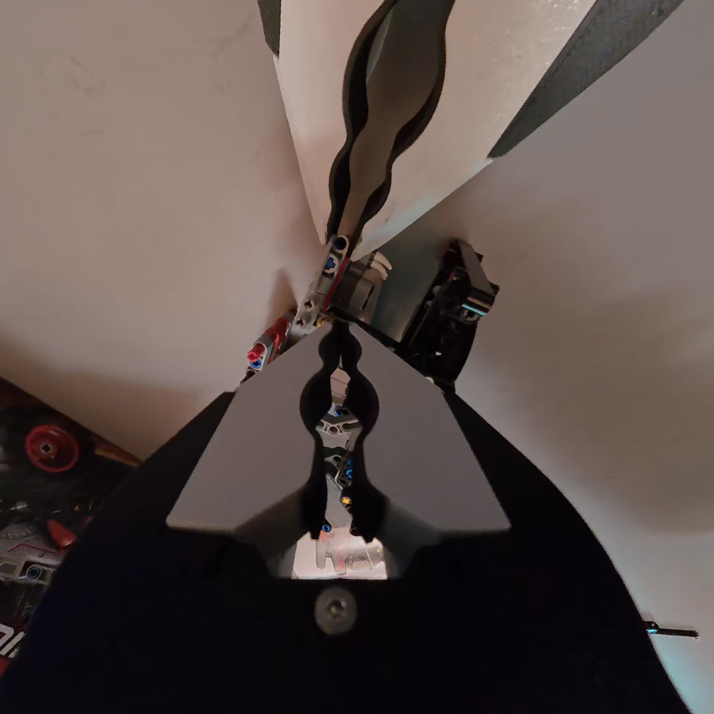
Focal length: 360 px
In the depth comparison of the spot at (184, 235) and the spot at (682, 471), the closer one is the spot at (184, 235).
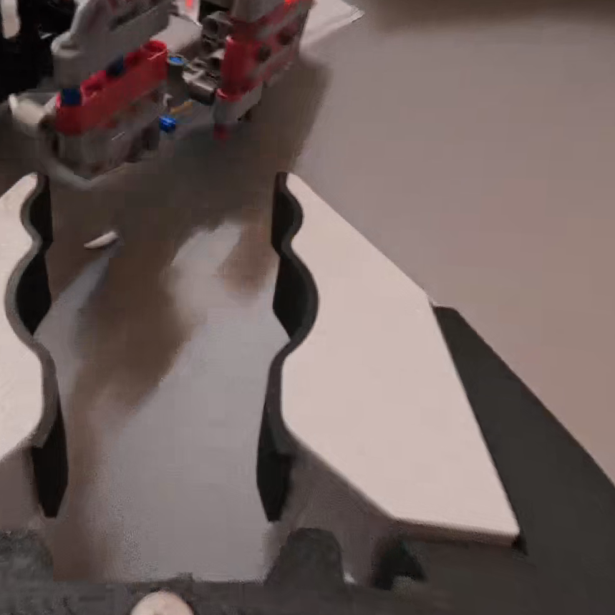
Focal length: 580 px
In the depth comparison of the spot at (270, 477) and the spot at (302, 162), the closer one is the spot at (270, 477).
